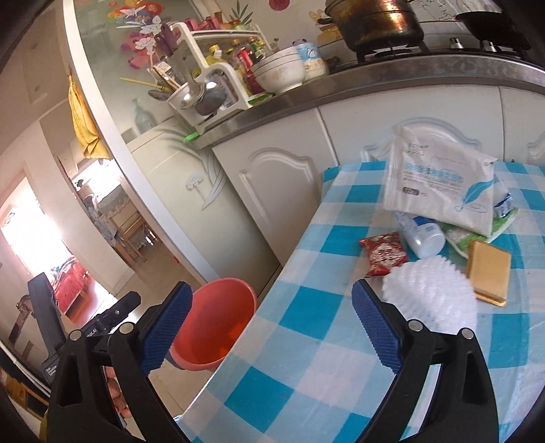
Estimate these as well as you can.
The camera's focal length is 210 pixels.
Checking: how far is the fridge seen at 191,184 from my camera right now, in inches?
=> 27.2in
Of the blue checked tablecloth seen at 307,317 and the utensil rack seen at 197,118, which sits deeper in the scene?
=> the utensil rack
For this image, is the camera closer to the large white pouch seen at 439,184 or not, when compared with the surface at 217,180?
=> yes
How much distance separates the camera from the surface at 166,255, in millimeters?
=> 2034mm
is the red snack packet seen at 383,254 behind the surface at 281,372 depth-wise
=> yes
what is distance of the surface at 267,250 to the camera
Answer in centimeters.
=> 100.5cm
